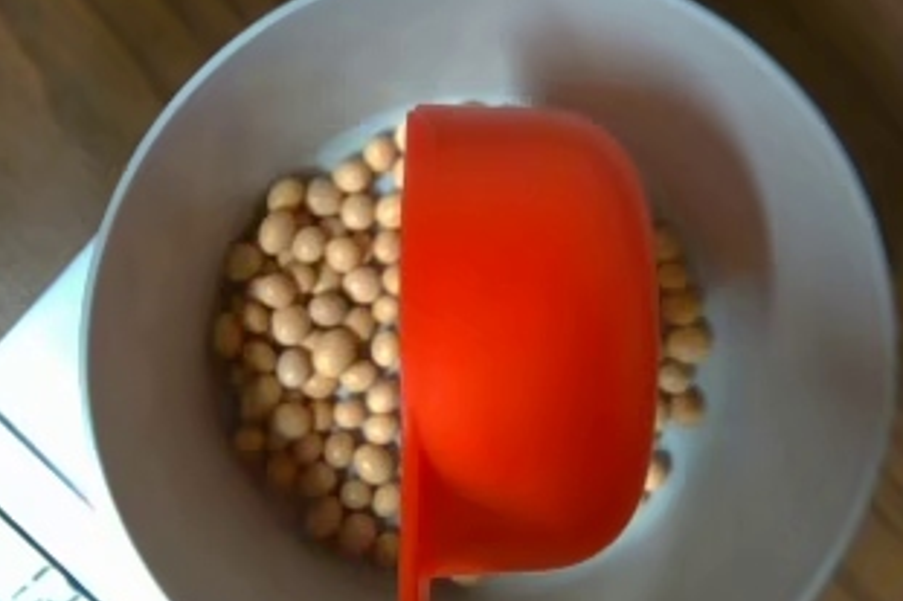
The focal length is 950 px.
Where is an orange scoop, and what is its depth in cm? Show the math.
Position in the image: (526, 222)
Edges: (405, 432), (651, 432)
Size in the image = 651 - 405 = 246 px
Real size ≈ 2.9 cm
Depth = focal length * real size / size in the image = 950 * 2.9 / 246 = 11.2 cm
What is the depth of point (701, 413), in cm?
17.6
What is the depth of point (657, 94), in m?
0.15
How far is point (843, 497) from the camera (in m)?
0.14
